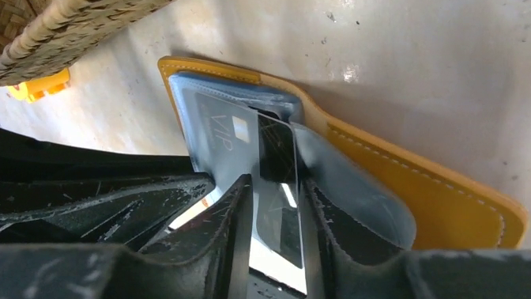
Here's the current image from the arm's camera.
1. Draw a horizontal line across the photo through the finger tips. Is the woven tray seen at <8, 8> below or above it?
above
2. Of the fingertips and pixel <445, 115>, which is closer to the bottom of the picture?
the fingertips
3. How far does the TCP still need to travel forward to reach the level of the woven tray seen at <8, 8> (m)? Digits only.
0.134
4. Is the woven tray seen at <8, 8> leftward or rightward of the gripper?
left
